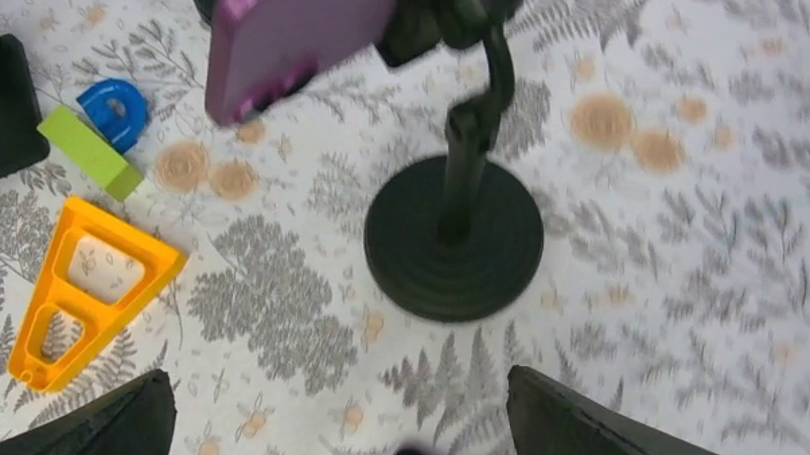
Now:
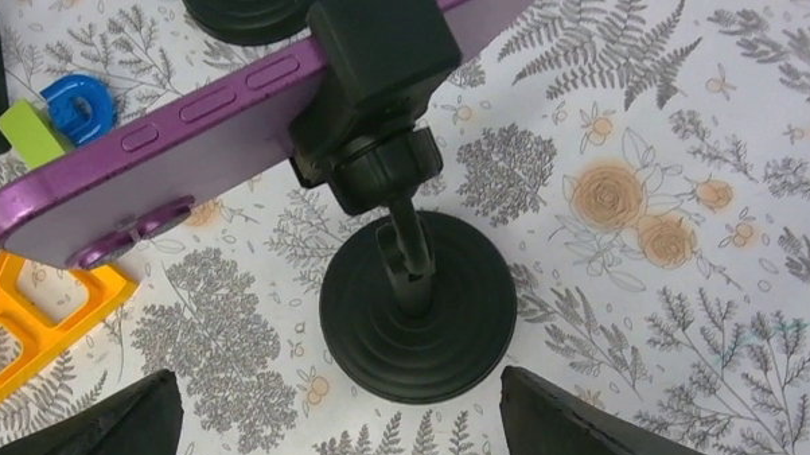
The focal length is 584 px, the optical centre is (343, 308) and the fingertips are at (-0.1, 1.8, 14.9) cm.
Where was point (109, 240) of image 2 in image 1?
[263, 88]
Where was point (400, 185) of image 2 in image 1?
[494, 20]
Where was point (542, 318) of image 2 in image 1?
[565, 233]
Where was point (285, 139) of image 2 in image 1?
[393, 0]
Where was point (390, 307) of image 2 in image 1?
[432, 237]
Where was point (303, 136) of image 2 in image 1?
out of view
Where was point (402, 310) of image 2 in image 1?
[444, 237]
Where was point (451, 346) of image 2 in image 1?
[491, 265]
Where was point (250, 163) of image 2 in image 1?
[363, 26]
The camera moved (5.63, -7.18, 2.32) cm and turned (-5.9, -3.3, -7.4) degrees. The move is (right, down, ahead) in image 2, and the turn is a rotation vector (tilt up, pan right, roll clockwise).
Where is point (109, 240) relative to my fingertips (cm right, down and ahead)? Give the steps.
Same point in image 1: (263, 88)
Lens distortion: small
Corrected for the turn = (263, 88) rotated by (5.9, 3.3, 7.4) degrees = (328, 11)
Disparity in y = 11 - 240 = -229 px
Pixels from centre = 11 - 308 = -297 px
Depth = (focal length * move down - pixels from centre * move ahead) / disparity = (584 * (-7.18) - (-297) * 2.32) / (-229) = (-4193.12 - (-689.04)) / (-229) = -3504.08 / (-229) = 15.3 cm
Right of the camera = (x - centre x) * depth / focal length = (109 - 343) * 15.3 / 584 = -6.1 cm
Down from the camera = (y - centre y) * depth / focal length = (240 - 308) * 15.3 / 584 = -1.8 cm
Offset = (right, down, depth) - fingertips = (-6.1, -1.8, 15.3) - (-0.1, 1.8, 14.9) = (-6.0, -3.6, 0.4) cm
Between the fingers? no
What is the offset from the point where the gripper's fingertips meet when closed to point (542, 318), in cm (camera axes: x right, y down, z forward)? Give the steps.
Same point in image 1: (565, 233)
Lens distortion: small
Corrected for the turn = (565, 233) rotated by (5.9, 3.3, 7.4) degrees = (621, 201)
Disparity in y = 201 - 318 = -117 px
Pixels from centre = 201 - 308 = -107 px
Depth = (focal length * move down - pixels from centre * move ahead) / disparity = (584 * (-7.18) - (-107) * 2.32) / (-117) = (-4193.12 - (-248.24)) / (-117) = -3944.88 / (-117) = 33.7 cm
Right of the camera = (x - centre x) * depth / focal length = (542 - 343) * 33.7 / 584 = 11.5 cm
Down from the camera = (y - centre y) * depth / focal length = (318 - 308) * 33.7 / 584 = 0.6 cm
Offset = (right, down, depth) - fingertips = (11.5, 0.6, 33.7) - (-0.1, 1.8, 14.9) = (11.6, -1.2, 18.8) cm
Between the fingers? no
